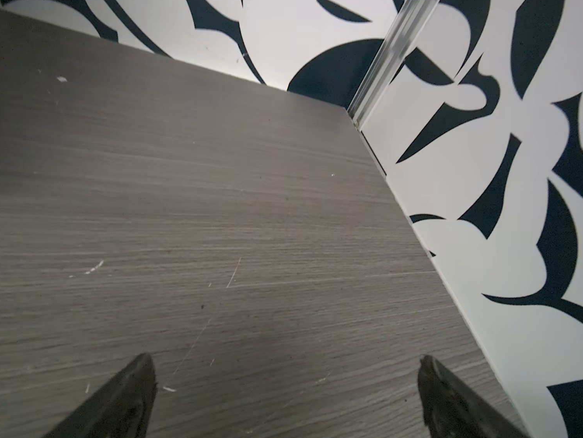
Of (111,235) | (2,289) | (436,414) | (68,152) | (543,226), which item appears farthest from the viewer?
(543,226)

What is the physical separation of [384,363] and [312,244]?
0.116 metres

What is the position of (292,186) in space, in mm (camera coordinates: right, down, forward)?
(2, -37, 315)

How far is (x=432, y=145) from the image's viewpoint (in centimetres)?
39.2

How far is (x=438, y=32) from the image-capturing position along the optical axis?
1.246ft

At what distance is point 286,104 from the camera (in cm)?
45.3

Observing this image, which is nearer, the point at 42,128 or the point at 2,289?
the point at 2,289

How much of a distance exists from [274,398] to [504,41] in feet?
1.401

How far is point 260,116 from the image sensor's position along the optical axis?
392mm

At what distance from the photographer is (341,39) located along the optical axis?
437mm

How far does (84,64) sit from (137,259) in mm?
276

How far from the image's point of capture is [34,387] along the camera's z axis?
5.44 inches

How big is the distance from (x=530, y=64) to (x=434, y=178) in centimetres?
15.6

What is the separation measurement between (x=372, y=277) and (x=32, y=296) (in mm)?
265

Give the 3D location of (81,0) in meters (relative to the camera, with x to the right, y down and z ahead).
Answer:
(-0.278, -0.270, 0.350)

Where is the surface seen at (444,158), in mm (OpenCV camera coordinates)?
(223, -83, 375)

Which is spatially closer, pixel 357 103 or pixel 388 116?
pixel 388 116

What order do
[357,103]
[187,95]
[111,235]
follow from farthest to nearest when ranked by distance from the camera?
[357,103] → [187,95] → [111,235]

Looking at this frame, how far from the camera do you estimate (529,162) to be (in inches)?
11.19

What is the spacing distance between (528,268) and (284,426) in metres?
0.305

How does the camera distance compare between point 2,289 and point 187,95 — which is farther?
point 187,95

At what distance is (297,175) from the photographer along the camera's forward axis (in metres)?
0.333

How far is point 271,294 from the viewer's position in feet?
0.711
